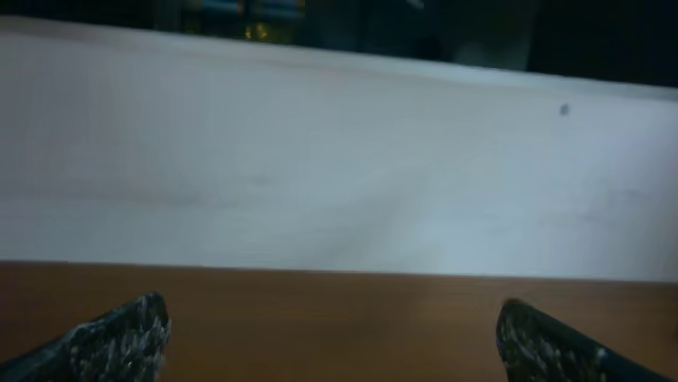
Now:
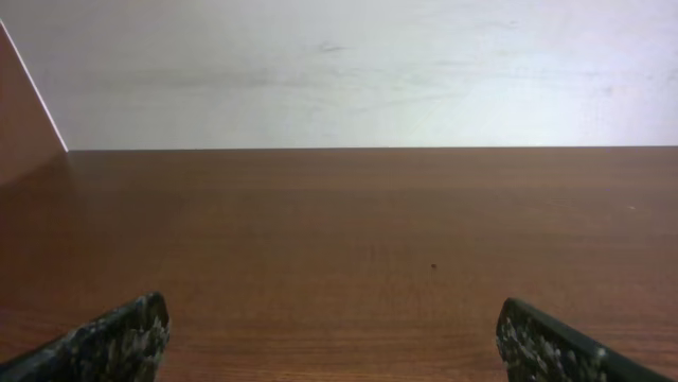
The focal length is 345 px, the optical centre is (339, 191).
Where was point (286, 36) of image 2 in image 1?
[224, 166]
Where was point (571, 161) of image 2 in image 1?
[479, 292]
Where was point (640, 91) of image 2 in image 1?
[527, 232]
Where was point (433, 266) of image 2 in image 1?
out of view
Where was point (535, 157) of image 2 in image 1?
[449, 287]
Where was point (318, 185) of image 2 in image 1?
[242, 316]
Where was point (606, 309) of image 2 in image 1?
out of view
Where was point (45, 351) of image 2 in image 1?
on the gripper
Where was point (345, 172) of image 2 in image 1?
[272, 301]
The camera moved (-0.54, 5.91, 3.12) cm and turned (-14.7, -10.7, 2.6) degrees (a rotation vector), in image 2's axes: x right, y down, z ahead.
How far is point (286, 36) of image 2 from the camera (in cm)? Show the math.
Same point in image 1: (224, 166)
Lens distortion: small
Without the rotation = (224, 166) rotated by (14.7, 10.7, -2.6) degrees = (285, 80)
Shift in y = 80 − 36 = 44 px
Pixels from centre = 80 − 191 = -111 px
Depth = (focal length × move down − pixels from centre × move ahead) / shift = (345 × 5.91 − (-111) × 3.12) / 44 = (2038.95 − (-346.32)) / 44 = 2385.27 / 44 = 54.2 cm
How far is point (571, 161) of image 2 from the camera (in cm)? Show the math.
Same point in image 1: (479, 292)
Lens distortion: small
Without the rotation = (479, 292) rotated by (14.7, 10.7, -2.6) degrees = (556, 198)
Shift in y = 198 − 161 = 37 px
Pixels from centre = 198 − 191 = 7 px
Depth = (focal length × move down − pixels from centre × move ahead) / shift = (345 × 5.91 − 7 × 3.12) / 37 = (2038.95 − 21.84) / 37 = 2017.11 / 37 = 54.5 cm
